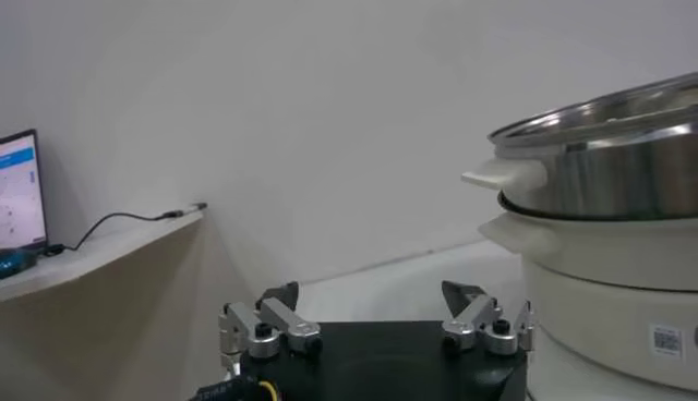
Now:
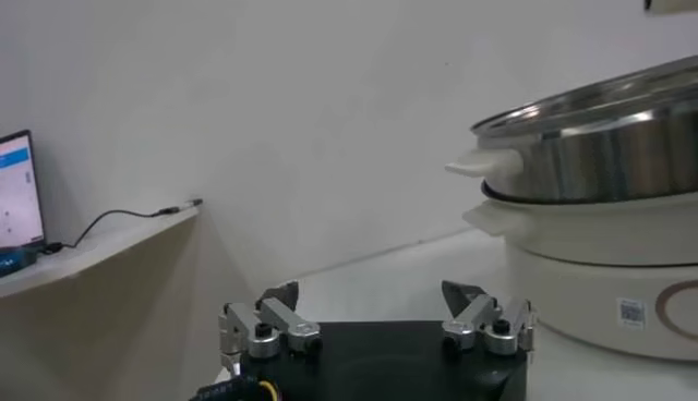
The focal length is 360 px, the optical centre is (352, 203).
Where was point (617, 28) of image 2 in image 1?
[636, 37]
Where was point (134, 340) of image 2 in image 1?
[134, 344]
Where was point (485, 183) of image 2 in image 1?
[503, 195]
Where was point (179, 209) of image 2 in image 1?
[183, 213]
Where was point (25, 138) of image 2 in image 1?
[31, 138]
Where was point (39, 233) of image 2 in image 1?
[41, 234]
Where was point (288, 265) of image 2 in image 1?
[292, 272]
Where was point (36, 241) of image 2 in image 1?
[38, 242]
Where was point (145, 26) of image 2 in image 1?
[154, 27]
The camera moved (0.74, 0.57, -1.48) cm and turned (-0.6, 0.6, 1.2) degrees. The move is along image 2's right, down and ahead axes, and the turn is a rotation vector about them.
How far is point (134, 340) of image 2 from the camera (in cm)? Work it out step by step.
Match in image 1: (134, 344)
Lens distortion: small
Corrected for the turn = (134, 344) rotated by (0.6, -0.6, -1.2) degrees = (133, 345)
Shift in y = 345 - 340 = 5 px, too small to triangulate
Estimated depth ~ 80.5 cm
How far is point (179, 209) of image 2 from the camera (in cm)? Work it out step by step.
Match in image 1: (183, 213)
Lens distortion: small
Corrected for the turn = (183, 213) rotated by (0.6, -0.6, -1.2) degrees = (179, 213)
Shift in y = 213 - 209 = 4 px, too small to triangulate
Estimated depth ~ 67.9 cm
